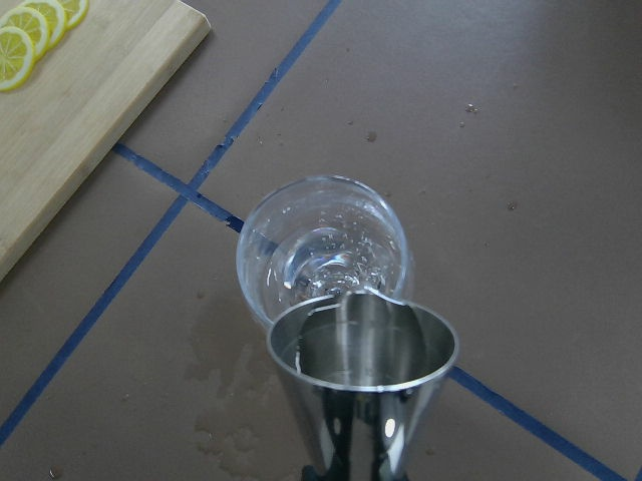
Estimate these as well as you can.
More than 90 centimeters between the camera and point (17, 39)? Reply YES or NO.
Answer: NO
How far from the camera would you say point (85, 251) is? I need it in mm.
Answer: 390 millimeters
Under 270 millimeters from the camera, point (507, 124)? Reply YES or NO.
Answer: NO
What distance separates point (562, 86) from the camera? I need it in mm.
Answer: 390 millimeters
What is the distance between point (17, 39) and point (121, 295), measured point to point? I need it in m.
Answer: 0.25 meters
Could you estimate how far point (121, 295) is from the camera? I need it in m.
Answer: 0.38 meters
